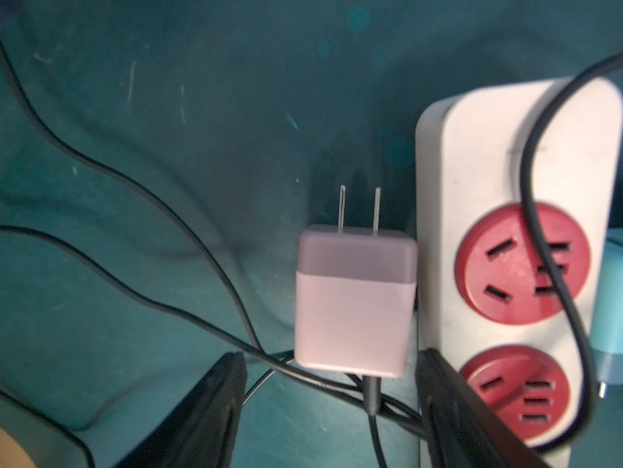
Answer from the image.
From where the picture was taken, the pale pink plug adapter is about 3 inches away.
